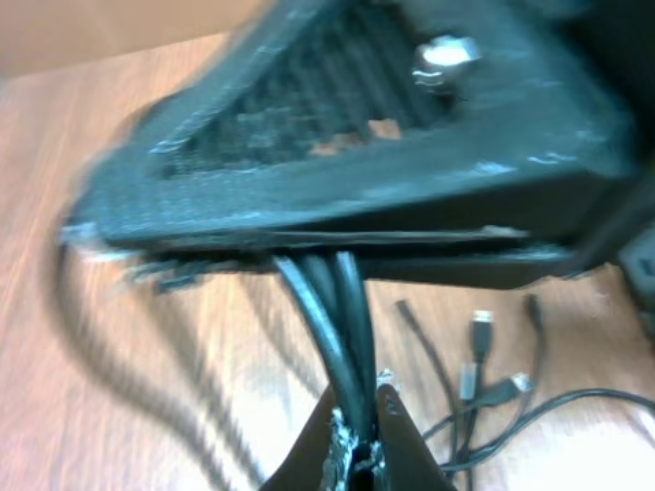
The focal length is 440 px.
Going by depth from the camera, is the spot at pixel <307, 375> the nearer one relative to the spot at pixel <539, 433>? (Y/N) N
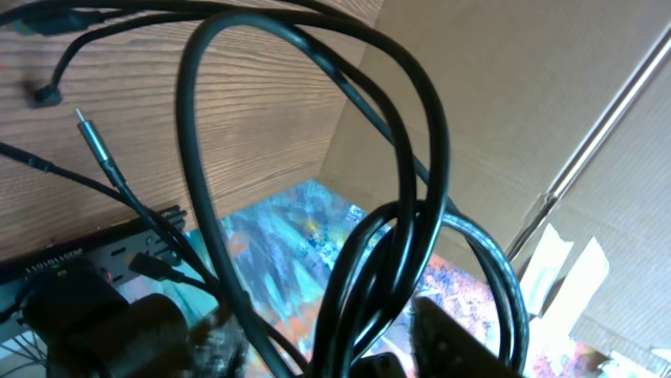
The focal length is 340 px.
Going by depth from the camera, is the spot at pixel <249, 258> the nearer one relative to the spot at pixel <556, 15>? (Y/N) N
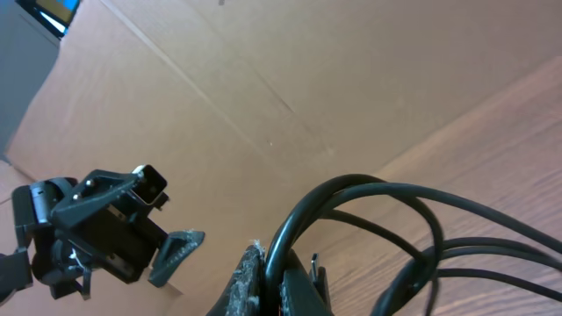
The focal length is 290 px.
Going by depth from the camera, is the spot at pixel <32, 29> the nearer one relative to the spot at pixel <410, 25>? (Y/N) N
